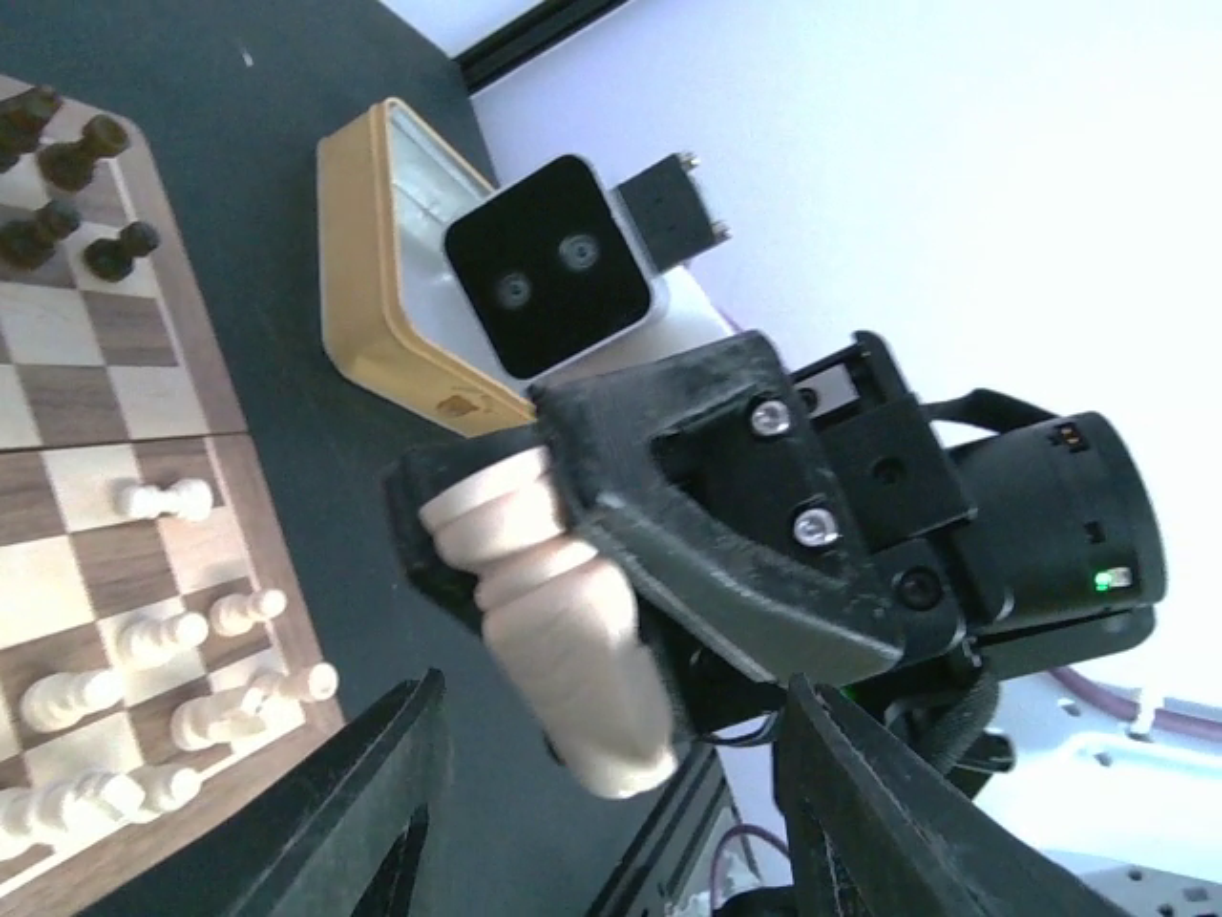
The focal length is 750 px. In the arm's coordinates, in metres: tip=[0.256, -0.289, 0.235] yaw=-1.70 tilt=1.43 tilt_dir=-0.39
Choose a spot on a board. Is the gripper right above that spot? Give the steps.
Board: at (117, 392)
Where the gripper would land: left of the picture
Offset right in the picture ≈ -0.025 m, after correcting for the viewing angle (in raw pixels, the point is right of the landing spot)
Offset up in the picture ≈ 0.165 m
Picture right, in the arm's axes = (cos(yaw), sin(yaw)) = (cos(-1.70), sin(-1.70)) = (-0.129, -0.992)
Picture up, in the arm's axes = (-sin(yaw), cos(yaw)) = (0.992, -0.129)
Move = offset right × picture right + offset up × picture up = -0.025 × (-0.129, -0.992) + 0.165 × (0.992, -0.129) = (0.167, 0.004) m
Target = tip + move = (0.256, -0.289) + (0.167, 0.004) = (0.423, -0.285) m
Length of the move = √(0.167² + 0.004²) = 0.167 m
Lined up (within 0.02 m)? 0.167 ≥ 0.02, so no
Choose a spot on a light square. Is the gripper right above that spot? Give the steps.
Light square: at (90, 476)
Where the gripper would land: left of the picture
Offset right in the picture ≈ -0.015 m, after correcting for the viewing angle (in raw pixels, the point is right of the landing spot)
Offset up in the picture ≈ 0.130 m
Picture right, in the arm's axes = (cos(yaw), sin(yaw)) = (cos(-1.70), sin(-1.70)) = (-0.129, -0.992)
Picture up, in the arm's axes = (-sin(yaw), cos(yaw)) = (0.992, -0.129)
Move = offset right × picture right + offset up × picture up = -0.015 × (-0.129, -0.992) + 0.130 × (0.992, -0.129) = (0.131, -0.002) m
Target = tip + move = (0.256, -0.289) + (0.131, -0.002) = (0.387, -0.291) m
Length of the move = √(0.131² + (-0.002)²) = 0.131 m
Lined up (within 0.02 m)? 0.131 ≥ 0.02, so no
